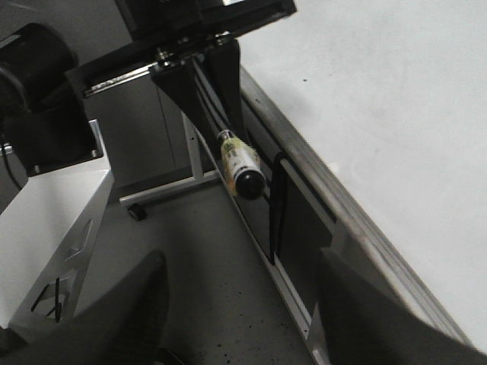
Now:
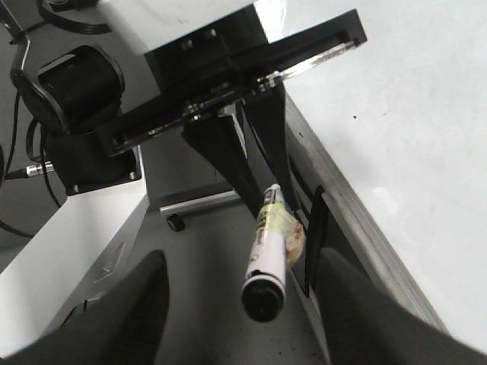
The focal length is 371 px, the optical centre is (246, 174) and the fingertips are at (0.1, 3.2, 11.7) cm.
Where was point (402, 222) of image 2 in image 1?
[352, 166]
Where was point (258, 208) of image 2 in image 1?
[220, 146]
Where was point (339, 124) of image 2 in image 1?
[292, 88]
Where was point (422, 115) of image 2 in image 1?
[362, 72]
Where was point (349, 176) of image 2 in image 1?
[304, 133]
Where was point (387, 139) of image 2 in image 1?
[335, 96]
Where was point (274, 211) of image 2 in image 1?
[235, 141]
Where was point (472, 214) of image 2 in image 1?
[409, 151]
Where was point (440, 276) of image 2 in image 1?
[386, 206]
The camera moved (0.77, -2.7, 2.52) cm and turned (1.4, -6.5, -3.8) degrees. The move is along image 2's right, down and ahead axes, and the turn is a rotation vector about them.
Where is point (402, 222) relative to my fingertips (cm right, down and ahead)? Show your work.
Same point in image 1: (352, 166)
Lens distortion: small
Corrected for the turn = (352, 166) rotated by (-1.4, 6.5, 3.8) degrees = (399, 184)
Parallax in y = 184 - 222 = -38 px
Pixels from centre = 184 - 174 = 10 px
Depth = (focal length * move down - pixels from centre * move ahead) / parallax = (371 * (-2.7) - 10 * 2.52) / (-38) = (-1001.7 - 25.2) / (-38) = -1026.9 / (-38) = 27.0 cm
Right of the camera = (x - centre x) * depth / focal length = (402 - 246) * 27.0 / 371 = 11.4 cm
Down from the camera = (y - centre y) * depth / focal length = (222 - 174) * 27.0 / 371 = 3.5 cm
From the fingertips = (right, down, depth) - fingertips = (11.4, 3.5, 27.0) - (0.1, 3.2, 11.7) = (11.3, 0.3, 15.3) cm
Between the fingers? no
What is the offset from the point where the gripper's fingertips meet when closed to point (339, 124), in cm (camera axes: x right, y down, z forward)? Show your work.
Same point in image 1: (292, 88)
Lens distortion: small
Corrected for the turn = (292, 88) rotated by (-1.4, 6.5, 3.8) degrees = (341, 100)
Parallax in y = 100 - 124 = -24 px
Pixels from centre = 100 - 174 = -74 px
Depth = (focal length * move down - pixels from centre * move ahead) / parallax = (371 * (-2.7) - (-74) * 2.52) / (-24) = (-1001.7 - (-186.48)) / (-24) = -815.22 / (-24) = 34.0 cm
Right of the camera = (x - centre x) * depth / focal length = (339 - 246) * 34.0 / 371 = 8.5 cm
Down from the camera = (y - centre y) * depth / focal length = (124 - 174) * 34.0 / 371 = -4.6 cm
From the fingertips = (right, down, depth) - fingertips = (8.5, -4.6, 34.0) - (0.1, 3.2, 11.7) = (8.4, -7.8, 22.3) cm
Between the fingers? no
